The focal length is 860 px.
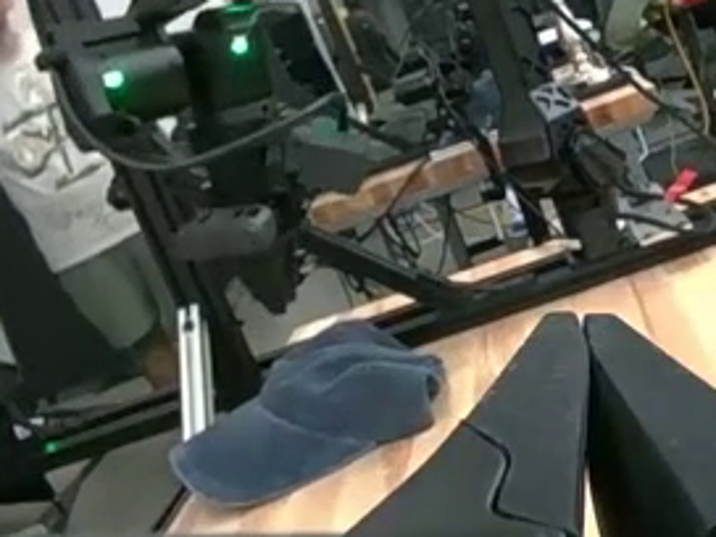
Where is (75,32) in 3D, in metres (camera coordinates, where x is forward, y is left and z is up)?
(0.553, 0.168, 0.144)

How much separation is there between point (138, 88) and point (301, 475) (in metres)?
0.293

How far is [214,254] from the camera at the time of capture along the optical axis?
2.129 ft

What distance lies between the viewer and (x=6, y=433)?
3.058 feet

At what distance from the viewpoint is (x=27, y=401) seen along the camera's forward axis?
947 millimetres

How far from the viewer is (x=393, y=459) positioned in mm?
627

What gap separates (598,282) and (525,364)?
2.362 feet

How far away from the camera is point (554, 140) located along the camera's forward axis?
72.9 centimetres

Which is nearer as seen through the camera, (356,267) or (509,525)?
(509,525)

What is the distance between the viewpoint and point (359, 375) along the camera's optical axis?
0.666 metres

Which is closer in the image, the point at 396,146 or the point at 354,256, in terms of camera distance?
the point at 354,256

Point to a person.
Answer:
(11, 140)

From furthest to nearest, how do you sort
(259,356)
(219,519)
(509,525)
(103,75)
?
(259,356) > (219,519) > (103,75) > (509,525)

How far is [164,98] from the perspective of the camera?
58.5cm

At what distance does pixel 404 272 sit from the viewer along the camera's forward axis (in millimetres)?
839

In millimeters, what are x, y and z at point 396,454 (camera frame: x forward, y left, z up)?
(635, -30, -133)

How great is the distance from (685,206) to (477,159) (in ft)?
3.097

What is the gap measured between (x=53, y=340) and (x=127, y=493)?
7.073 feet
